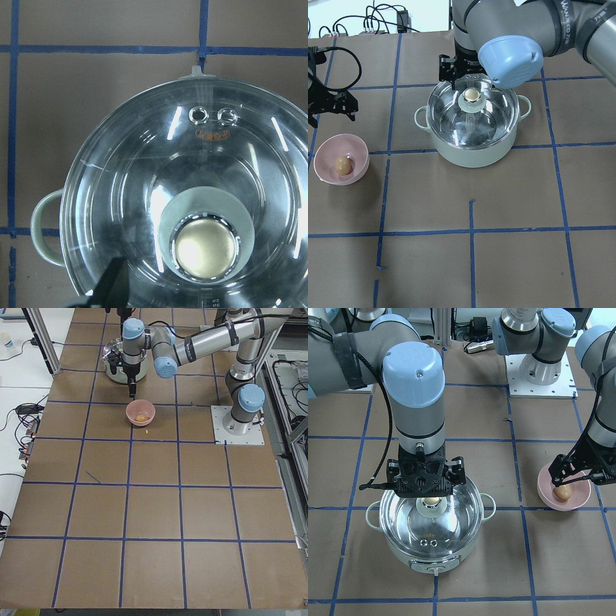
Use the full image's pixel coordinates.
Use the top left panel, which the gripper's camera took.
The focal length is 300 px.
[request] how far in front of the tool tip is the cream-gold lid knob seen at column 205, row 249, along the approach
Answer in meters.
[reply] 0.023 m
